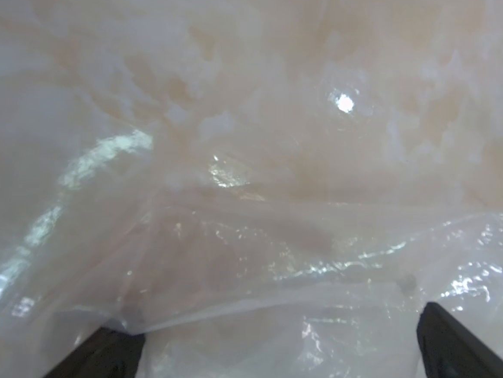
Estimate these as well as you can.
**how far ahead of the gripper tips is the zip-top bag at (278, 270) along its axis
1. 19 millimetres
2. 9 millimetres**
1

